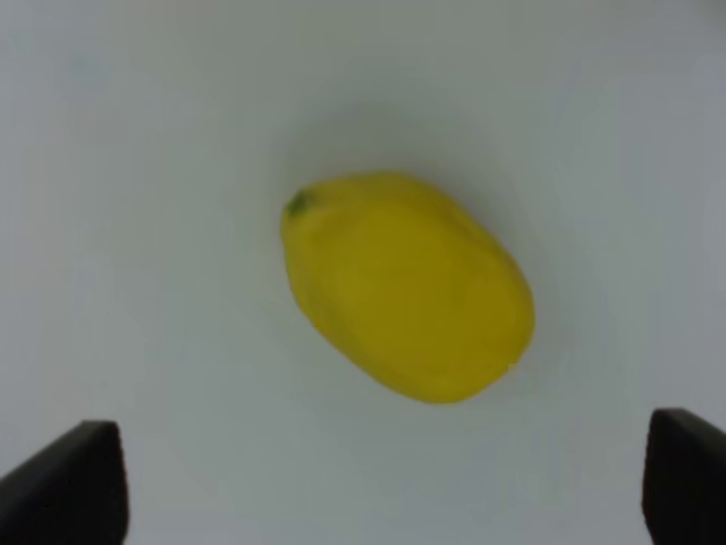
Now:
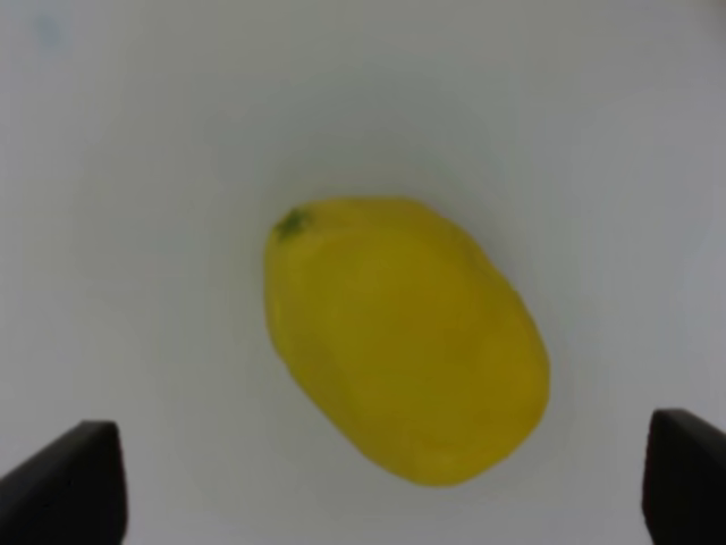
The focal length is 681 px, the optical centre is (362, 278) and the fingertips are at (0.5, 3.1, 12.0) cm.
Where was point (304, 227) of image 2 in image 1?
[309, 206]
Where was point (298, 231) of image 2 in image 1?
[305, 209]
